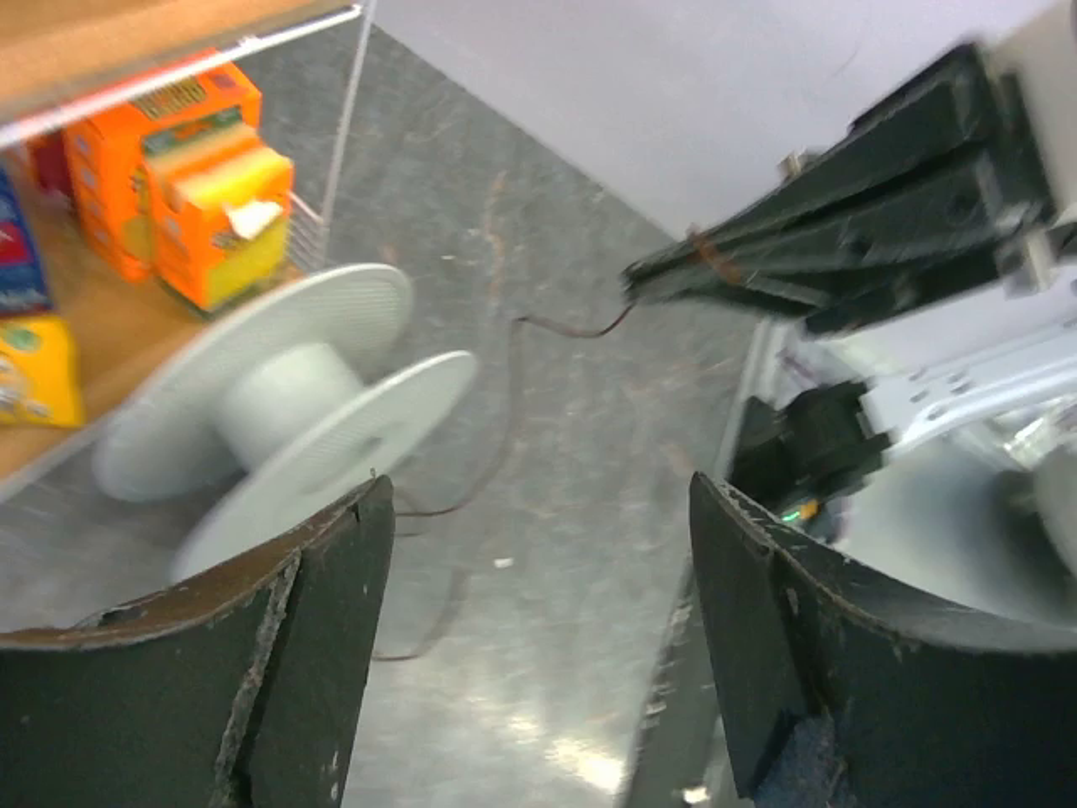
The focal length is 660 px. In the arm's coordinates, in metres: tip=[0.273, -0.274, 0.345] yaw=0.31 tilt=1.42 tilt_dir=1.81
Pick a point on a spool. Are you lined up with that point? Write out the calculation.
Spool: at (266, 396)
Going straight down, the gripper lands at: (349, 688)
Error right in the image ≈ -0.076 m
Error up in the image ≈ 0.121 m
Image right, in the arm's axes = (cos(yaw), sin(yaw)) = (cos(0.31), sin(0.31)) = (0.952, 0.305)
Image up, in the arm's axes = (-sin(yaw), cos(yaw)) = (-0.305, 0.952)
Move = error right × image right + error up × image up = -0.076 × (0.952, 0.305) + 0.121 × (-0.305, 0.952) = (-0.109, 0.092) m
Goal = tip + move = (0.273, -0.274) + (-0.109, 0.092) = (0.164, -0.182) m
Length of the move = √((-0.109)² + 0.092²) = 0.143 m
Lined up (within 0.02 m)? 0.143 ≥ 0.02, so no
